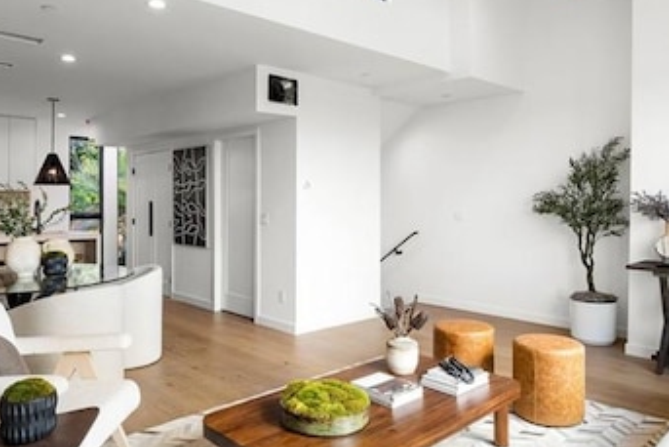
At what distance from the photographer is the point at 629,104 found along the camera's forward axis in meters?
5.53

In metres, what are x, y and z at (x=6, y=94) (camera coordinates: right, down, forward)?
(-3.94, -1.55, 6.80)

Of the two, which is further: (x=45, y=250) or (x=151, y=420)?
(x=45, y=250)

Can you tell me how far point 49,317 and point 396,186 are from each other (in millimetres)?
4769

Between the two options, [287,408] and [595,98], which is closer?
[287,408]

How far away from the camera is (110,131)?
7.90 meters

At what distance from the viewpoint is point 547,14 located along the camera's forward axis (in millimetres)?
5993

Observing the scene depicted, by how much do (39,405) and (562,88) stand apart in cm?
561

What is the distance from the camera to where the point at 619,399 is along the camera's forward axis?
3.90 m

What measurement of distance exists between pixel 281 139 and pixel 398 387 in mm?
3491

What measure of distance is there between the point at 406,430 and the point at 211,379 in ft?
7.17

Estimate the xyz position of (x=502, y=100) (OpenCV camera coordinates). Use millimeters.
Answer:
(1894, -1389, 6418)

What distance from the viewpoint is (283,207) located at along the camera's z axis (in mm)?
5769

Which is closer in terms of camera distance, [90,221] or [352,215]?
[352,215]

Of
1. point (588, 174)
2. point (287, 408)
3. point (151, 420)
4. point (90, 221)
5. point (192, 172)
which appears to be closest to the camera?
point (287, 408)

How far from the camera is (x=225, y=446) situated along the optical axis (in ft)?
7.74

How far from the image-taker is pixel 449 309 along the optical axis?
688 centimetres

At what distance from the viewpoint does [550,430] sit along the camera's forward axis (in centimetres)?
331

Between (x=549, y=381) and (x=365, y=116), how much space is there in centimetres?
372

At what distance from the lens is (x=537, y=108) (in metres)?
6.14

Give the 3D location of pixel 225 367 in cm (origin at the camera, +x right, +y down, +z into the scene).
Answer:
(-86, 114, 451)

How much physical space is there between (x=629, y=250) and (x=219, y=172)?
4.38 metres

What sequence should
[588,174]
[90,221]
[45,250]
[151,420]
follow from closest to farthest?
[151,420] < [45,250] < [588,174] < [90,221]
